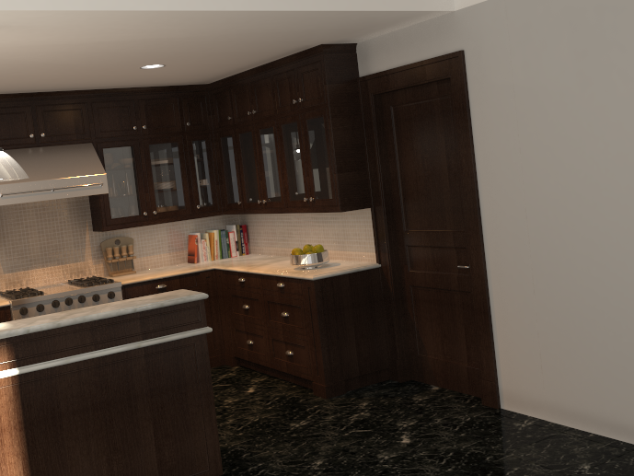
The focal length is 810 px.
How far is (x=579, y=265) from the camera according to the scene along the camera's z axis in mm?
4669

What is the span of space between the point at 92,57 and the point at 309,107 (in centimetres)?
171

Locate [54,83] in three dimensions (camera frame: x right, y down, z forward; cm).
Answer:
(-209, -123, 636)

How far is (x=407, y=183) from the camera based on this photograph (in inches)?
236

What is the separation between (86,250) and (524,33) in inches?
173

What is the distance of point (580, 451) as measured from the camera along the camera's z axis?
14.8 feet

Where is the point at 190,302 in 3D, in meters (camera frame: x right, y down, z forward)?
(-0.68, 0.34, 4.33)

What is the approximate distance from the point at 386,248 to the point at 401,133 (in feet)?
2.86

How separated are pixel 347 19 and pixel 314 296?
2022 millimetres

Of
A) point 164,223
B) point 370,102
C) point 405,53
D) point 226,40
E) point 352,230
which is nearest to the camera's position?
point 226,40

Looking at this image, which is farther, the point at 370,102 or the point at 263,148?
the point at 263,148

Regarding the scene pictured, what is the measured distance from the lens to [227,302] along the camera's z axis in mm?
7254

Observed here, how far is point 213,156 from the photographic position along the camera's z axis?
25.2 feet

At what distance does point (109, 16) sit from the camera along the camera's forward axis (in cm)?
412

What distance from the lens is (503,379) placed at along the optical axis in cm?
533

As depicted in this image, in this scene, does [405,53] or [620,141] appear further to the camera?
[405,53]

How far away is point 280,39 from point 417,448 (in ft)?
9.19

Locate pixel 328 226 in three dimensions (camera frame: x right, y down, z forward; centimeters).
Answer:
(9, -9, 681)

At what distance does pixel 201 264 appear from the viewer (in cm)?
757

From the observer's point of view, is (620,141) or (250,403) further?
(250,403)

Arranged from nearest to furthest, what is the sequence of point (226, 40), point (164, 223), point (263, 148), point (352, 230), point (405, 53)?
point (226, 40), point (405, 53), point (352, 230), point (263, 148), point (164, 223)

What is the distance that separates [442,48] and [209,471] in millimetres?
3026

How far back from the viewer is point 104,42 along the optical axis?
4853 millimetres
